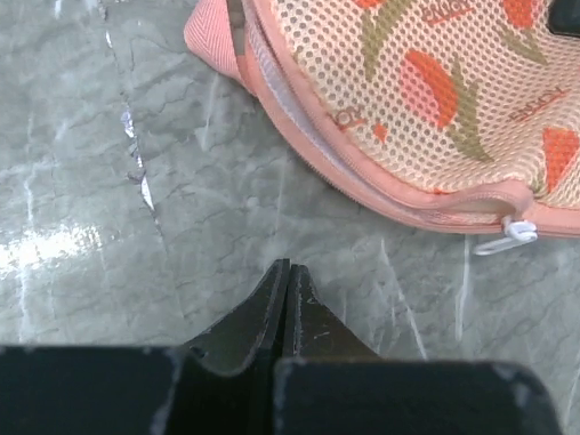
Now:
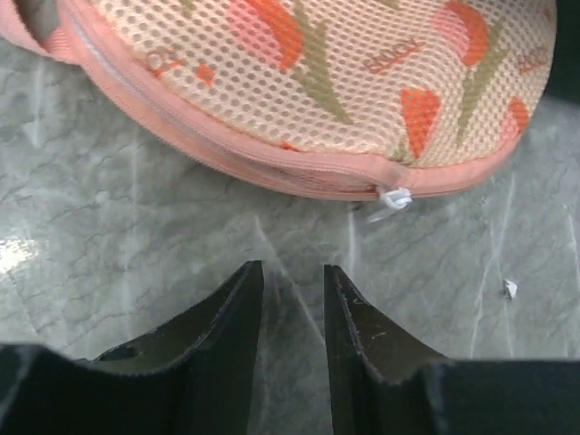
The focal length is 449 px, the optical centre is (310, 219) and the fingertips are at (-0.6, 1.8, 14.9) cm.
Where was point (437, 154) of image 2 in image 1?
[567, 195]
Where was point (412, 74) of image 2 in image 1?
[556, 116]
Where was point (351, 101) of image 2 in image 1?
[495, 147]
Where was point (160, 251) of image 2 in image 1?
[295, 260]
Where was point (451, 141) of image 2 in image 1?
out of view
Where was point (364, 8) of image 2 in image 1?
[514, 66]
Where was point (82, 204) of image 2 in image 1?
[235, 207]
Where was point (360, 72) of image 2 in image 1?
[505, 124]
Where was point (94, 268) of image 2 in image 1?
[237, 267]
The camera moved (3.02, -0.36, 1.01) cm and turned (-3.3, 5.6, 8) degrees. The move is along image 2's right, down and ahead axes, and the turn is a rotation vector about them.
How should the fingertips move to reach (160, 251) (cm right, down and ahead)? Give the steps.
Match in image 1: (295, 260)
Lens distortion: small
Corrected for the turn = (295, 260) rotated by (3.3, -5.6, -8) degrees = (255, 239)
Parallax in x = 255 - 160 = 95 px
Pixels from centre = 255 - 310 = -55 px
Depth = (focal length * move right - pixels from centre * move ahead) / parallax = (449 * 3.02 - (-55) * 1.01) / 95 = (1355.98 - (-55.55)) / 95 = 1411.53 / 95 = 14.9 cm
Right of the camera = (x - centre x) * depth / focal length = (160 - 310) * 14.9 / 449 = -5.0 cm
Down from the camera = (y - centre y) * depth / focal length = (251 - 219) * 14.9 / 449 = 1.1 cm
Offset = (right, down, depth) - fingertips = (-5.0, 1.1, 14.9) - (-0.6, 1.8, 14.9) = (-4.4, -0.7, 0.0) cm
Would closing now pinch that exact spot? maybe
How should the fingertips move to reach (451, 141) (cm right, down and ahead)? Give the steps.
Match in image 1: out of view, so can't triangulate
Depth by eye ~ 14.2 cm
Right of the camera = (x - centre x) * depth / focal length = (451 - 310) * 14.2 / 449 = 4.5 cm
Down from the camera = (y - centre y) * depth / focal length = (141 - 219) * 14.2 / 449 = -2.5 cm
Offset = (right, down, depth) - fingertips = (4.5, -2.5, 14.2) - (-0.6, 1.8, 14.9) = (5.1, -4.3, -0.7) cm
Would closing now pinch that exact spot? no
